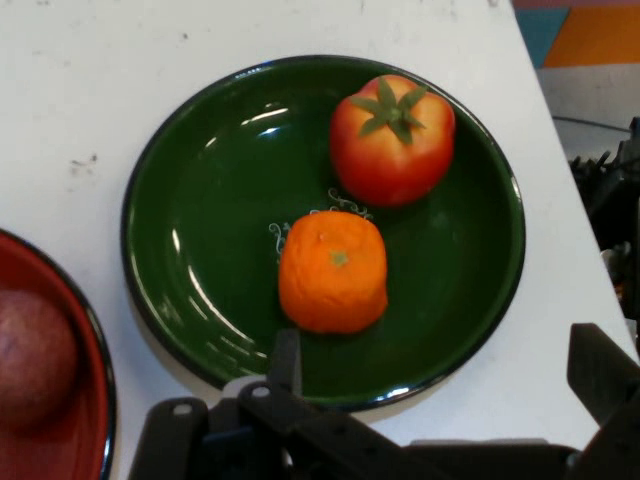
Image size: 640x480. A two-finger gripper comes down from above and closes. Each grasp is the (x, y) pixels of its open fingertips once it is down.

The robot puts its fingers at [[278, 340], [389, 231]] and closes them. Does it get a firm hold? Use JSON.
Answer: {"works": true}

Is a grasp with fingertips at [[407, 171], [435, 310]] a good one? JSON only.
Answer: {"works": false, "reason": "misses"}

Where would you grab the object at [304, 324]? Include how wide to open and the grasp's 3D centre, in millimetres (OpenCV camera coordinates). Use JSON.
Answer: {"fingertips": [[261, 276], [406, 285]], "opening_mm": 80, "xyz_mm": [7, 23, 332]}

